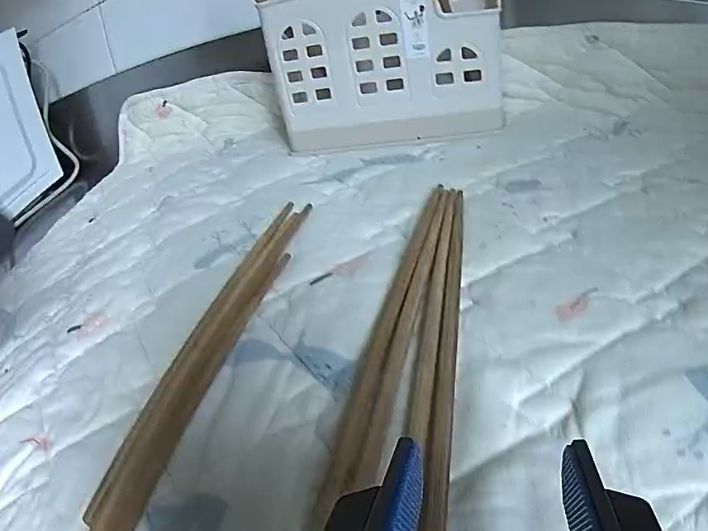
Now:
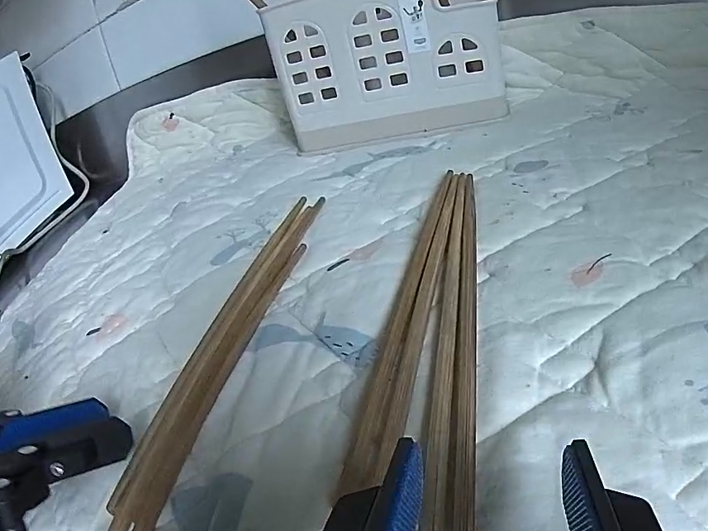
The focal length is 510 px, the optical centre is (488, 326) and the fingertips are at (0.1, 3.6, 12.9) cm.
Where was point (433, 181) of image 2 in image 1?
[422, 195]
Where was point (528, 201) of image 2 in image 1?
[517, 225]
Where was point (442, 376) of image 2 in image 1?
[419, 409]
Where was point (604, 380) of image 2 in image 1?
[581, 424]
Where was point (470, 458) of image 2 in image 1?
[444, 496]
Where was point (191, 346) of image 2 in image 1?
[171, 354]
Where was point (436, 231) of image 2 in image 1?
[422, 250]
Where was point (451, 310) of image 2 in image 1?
[432, 337]
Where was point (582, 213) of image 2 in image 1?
[572, 241]
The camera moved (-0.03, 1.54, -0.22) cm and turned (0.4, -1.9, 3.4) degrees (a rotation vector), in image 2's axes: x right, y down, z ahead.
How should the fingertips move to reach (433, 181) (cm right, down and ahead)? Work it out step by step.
Match in image 1: (422, 195)
Lens distortion: too large to triangulate
Depth by eye ≈ 33.1 cm
Right of the camera ≈ -3.7 cm
Down from the camera ≈ -9.8 cm
From the fingertips = (right, down, depth) − fingertips = (-3.7, -9.8, 33.1) − (0.1, 3.6, 12.9) = (-3.8, -13.4, 20.2) cm
Between the fingers? no
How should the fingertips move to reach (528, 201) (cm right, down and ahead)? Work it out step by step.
Match in image 1: (517, 225)
Lens distortion: too large to triangulate
Depth by eye ≈ 29.1 cm
Right of the camera ≈ 2.3 cm
Down from the camera ≈ -7.3 cm
From the fingertips = (right, down, depth) − fingertips = (2.3, -7.3, 29.1) − (0.1, 3.6, 12.9) = (2.2, -10.9, 16.2) cm
Between the fingers? no
